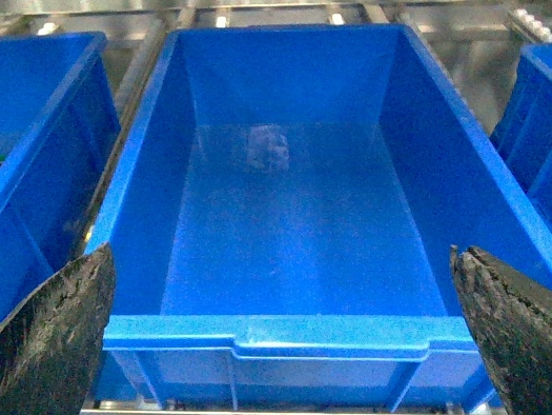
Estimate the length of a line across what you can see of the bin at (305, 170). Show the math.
True size ≈ 34.7 cm
Edge pixels: (96, 221), (537, 215)
Size in pixels = √((537 - 96)² + (221 - 215)²) = 441 px
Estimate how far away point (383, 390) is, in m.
0.328
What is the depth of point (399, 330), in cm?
25.6
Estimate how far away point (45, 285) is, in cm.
8.3
